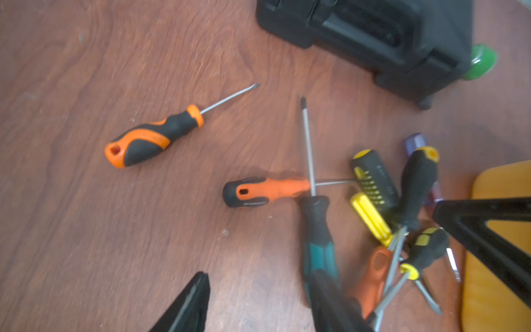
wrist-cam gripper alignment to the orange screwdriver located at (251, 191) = left: 8 mm, then up: 1 mm
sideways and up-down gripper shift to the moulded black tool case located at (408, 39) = right: 155 mm, then up: 115 mm
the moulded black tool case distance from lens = 195 mm
